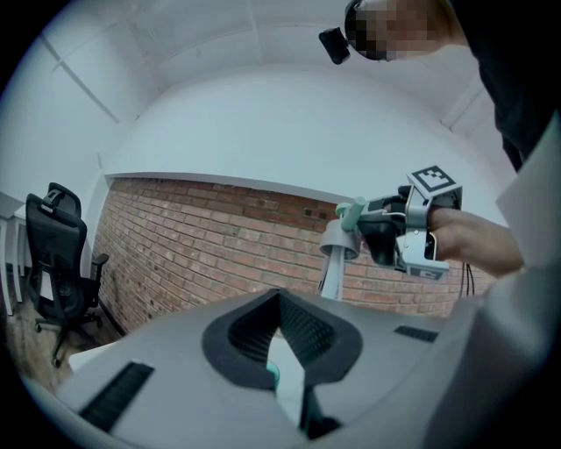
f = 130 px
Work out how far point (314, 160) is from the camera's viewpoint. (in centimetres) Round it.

It's 56 centimetres away.

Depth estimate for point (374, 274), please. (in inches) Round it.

22 inches or so.

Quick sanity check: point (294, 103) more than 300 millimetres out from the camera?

Yep

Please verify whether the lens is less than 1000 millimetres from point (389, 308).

Yep

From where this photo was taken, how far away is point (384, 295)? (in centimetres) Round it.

I'd say 52 centimetres.

